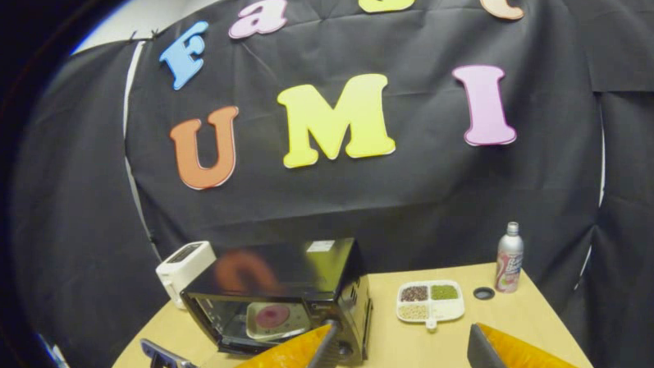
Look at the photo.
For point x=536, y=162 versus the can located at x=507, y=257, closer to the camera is the can located at x=507, y=257.
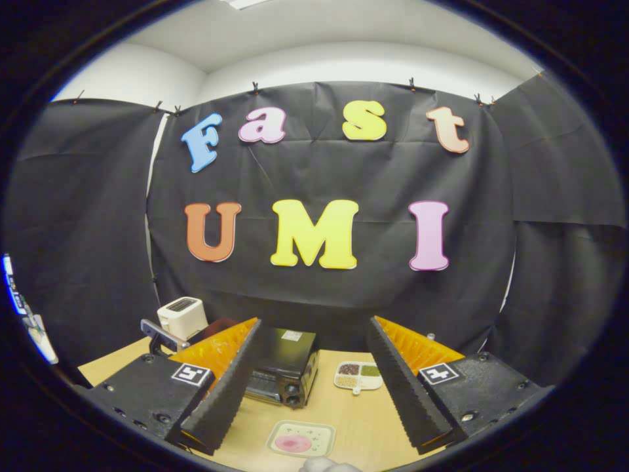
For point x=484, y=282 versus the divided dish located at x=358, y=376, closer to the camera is the divided dish located at x=358, y=376.
